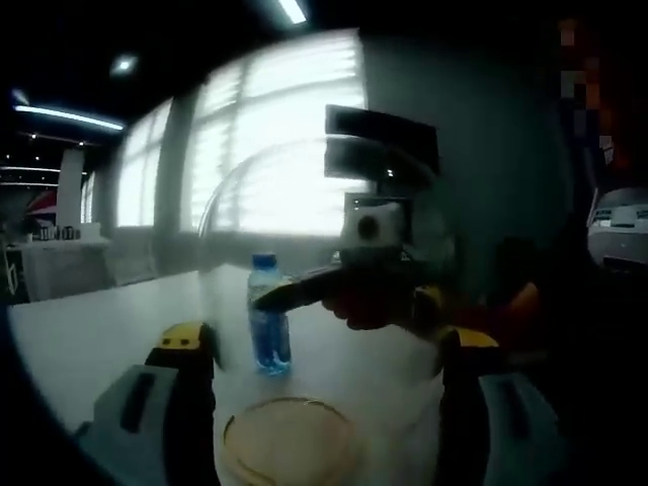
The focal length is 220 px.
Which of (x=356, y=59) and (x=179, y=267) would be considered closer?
(x=356, y=59)

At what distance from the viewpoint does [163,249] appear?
76.93 inches

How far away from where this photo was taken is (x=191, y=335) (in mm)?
76

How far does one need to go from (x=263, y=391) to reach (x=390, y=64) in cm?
192.7

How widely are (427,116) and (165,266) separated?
2.894m

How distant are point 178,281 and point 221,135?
1.528 m

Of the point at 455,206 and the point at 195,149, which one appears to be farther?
the point at 195,149

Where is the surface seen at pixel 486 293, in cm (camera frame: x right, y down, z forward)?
(96.3, 36.1, 101.3)

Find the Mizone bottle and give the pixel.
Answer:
(268, 330)

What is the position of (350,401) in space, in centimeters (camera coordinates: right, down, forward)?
(3.3, 25.0, 24.7)

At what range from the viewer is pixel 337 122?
2.892 ft

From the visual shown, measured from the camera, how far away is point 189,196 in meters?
1.811

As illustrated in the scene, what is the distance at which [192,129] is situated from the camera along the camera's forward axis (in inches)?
73.21

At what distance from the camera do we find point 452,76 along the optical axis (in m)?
1.064

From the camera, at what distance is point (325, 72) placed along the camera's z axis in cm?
139.6

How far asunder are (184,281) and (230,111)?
1701 millimetres

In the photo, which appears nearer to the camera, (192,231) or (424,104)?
(424,104)

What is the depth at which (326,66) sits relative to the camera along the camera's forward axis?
1.394 meters
